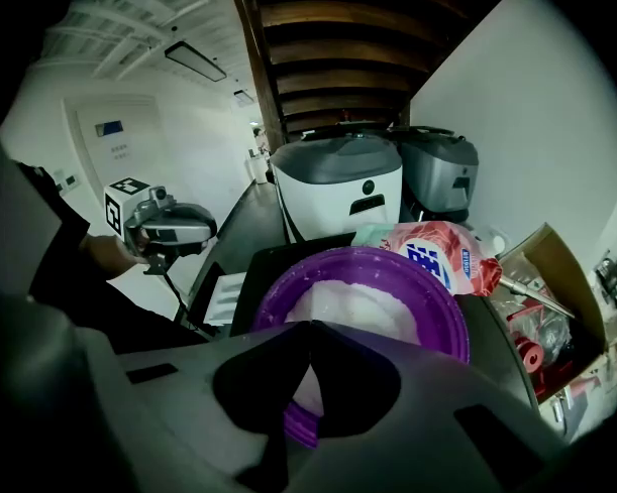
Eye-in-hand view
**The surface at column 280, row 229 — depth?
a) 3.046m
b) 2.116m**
b

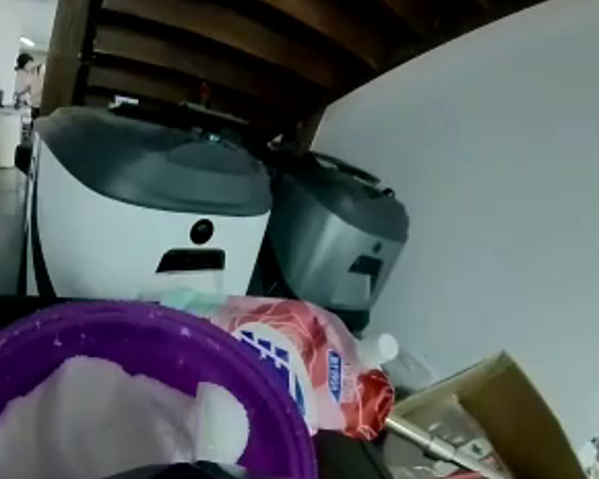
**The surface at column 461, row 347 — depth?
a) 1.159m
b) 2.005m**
a

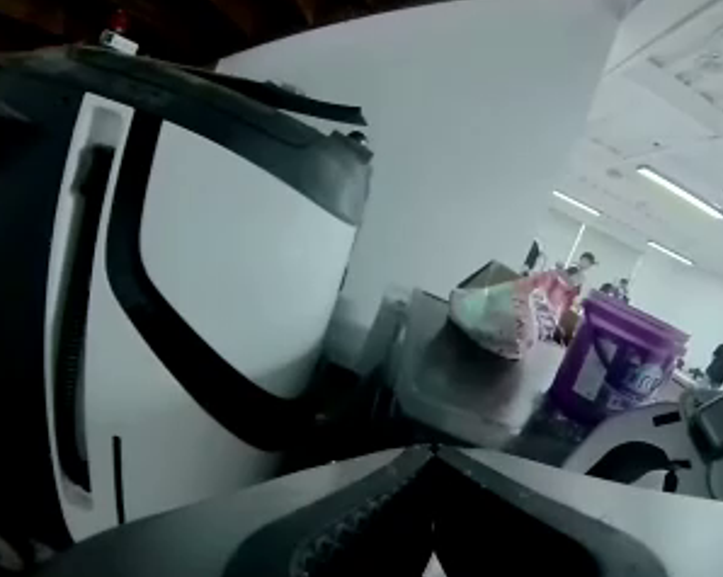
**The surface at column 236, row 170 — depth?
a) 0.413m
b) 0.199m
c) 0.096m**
a

